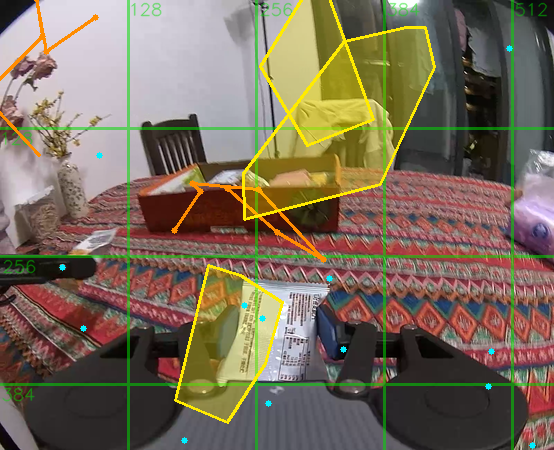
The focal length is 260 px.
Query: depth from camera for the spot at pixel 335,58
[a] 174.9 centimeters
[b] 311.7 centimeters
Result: [a] 174.9 centimeters
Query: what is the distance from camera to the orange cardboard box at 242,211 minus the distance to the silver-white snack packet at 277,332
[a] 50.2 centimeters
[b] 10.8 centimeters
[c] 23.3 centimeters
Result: [c] 23.3 centimeters
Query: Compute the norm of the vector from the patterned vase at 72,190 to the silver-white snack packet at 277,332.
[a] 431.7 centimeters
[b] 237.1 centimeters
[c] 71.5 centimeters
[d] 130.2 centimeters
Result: [c] 71.5 centimeters
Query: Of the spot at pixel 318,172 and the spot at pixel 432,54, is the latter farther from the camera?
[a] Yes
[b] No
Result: [a] Yes
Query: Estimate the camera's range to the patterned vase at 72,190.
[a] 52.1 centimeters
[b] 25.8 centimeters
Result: [a] 52.1 centimeters
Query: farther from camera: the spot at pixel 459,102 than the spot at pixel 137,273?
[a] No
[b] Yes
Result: [b] Yes
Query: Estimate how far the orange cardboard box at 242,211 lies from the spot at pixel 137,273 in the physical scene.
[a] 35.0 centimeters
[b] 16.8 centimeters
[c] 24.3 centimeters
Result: [b] 16.8 centimeters
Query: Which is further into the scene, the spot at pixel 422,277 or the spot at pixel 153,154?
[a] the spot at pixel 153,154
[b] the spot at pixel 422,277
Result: [a] the spot at pixel 153,154
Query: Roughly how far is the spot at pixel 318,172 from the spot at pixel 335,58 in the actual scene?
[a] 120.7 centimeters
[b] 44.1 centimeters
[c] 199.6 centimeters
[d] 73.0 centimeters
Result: [c] 199.6 centimeters
